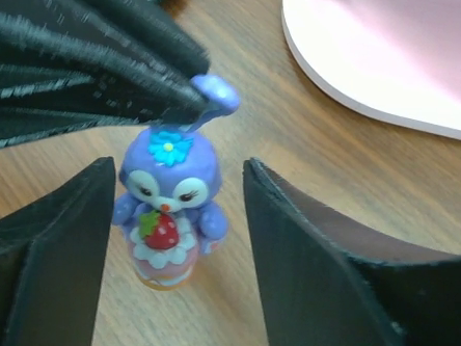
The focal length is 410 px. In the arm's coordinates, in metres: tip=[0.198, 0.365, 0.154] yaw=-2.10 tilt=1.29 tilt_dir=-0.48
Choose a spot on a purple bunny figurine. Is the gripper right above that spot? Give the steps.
Purple bunny figurine: at (164, 209)
Going straight down, the gripper lands at: (176, 165)
Gap right in the image: about -0.003 m
Gap up in the image: about -0.016 m
Image right, in the arm's axes = (cos(yaw), sin(yaw)) = (cos(-2.10), sin(-2.10)) = (-0.505, -0.863)
Image up, in the arm's axes = (-sin(yaw), cos(yaw)) = (0.863, -0.505)
Move = gap right * image right + gap up * image up = -0.003 * (-0.505, -0.863) + (-0.016) * (0.863, -0.505) = (-0.012, 0.011) m
Goal = tip + move = (0.198, 0.365) + (-0.012, 0.011) = (0.186, 0.376) m
Length of the move = sqrt((-0.012)^2 + 0.011^2) = 0.016 m
Lined up (within 0.02 m)? 0.016 < 0.02, so yes
